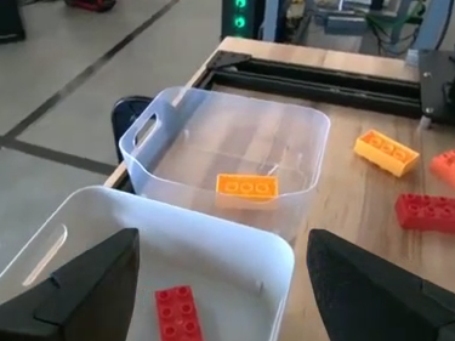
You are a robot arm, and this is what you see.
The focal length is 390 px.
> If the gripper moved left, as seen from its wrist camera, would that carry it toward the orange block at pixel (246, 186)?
No
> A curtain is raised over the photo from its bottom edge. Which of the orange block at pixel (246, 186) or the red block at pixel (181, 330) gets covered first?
The red block
